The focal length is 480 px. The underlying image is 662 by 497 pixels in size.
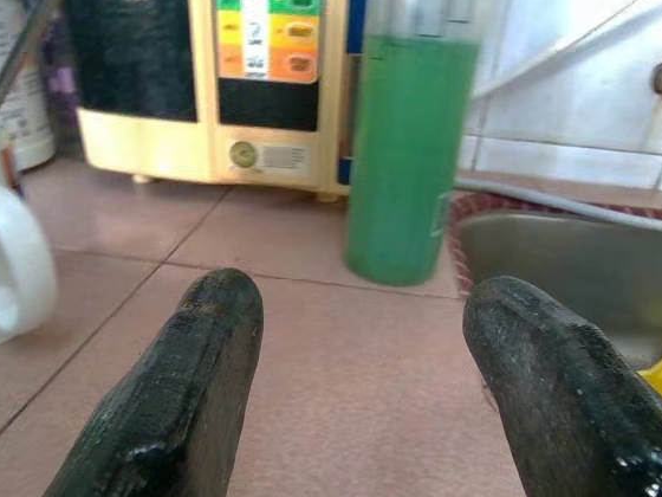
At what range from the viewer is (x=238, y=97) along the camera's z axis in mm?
321

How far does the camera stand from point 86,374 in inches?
7.91

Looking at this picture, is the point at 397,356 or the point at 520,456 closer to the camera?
the point at 520,456

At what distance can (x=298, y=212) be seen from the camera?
36.4 cm

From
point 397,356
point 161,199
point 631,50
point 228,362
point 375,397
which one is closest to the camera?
point 228,362

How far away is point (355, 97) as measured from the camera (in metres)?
0.314

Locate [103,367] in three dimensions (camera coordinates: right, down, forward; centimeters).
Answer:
(-9.9, 5.2, 20.5)

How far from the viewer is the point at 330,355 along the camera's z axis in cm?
22.2

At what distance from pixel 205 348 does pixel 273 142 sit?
278 millimetres

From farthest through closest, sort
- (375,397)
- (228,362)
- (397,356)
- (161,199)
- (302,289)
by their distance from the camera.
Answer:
(161,199) > (302,289) > (397,356) > (375,397) > (228,362)

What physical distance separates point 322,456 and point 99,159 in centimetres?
29.5

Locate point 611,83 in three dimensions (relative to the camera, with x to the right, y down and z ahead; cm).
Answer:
(26.8, -15.7, 45.5)

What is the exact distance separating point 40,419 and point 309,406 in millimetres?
102

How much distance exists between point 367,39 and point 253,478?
20.3cm

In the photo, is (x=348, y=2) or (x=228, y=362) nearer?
(x=228, y=362)

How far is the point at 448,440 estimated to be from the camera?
18.1 cm

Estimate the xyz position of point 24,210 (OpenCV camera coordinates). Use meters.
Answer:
(-0.119, -0.015, 0.184)

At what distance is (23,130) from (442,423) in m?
0.392

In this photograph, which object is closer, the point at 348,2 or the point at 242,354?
the point at 242,354

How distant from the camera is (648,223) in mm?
418

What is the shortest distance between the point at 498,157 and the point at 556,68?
97 mm

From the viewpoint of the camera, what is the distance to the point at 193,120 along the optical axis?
33.3cm

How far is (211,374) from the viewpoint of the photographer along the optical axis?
66 mm
